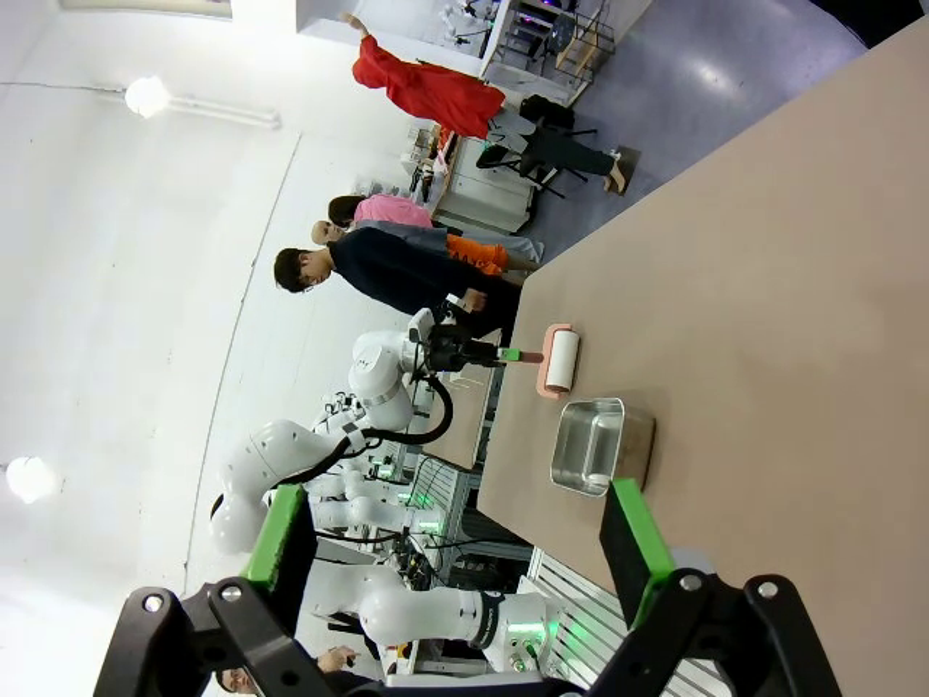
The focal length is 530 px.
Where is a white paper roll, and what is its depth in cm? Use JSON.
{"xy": [559, 378], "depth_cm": 89.5}
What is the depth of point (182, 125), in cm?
484.9
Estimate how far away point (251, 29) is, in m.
3.773
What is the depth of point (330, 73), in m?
4.366
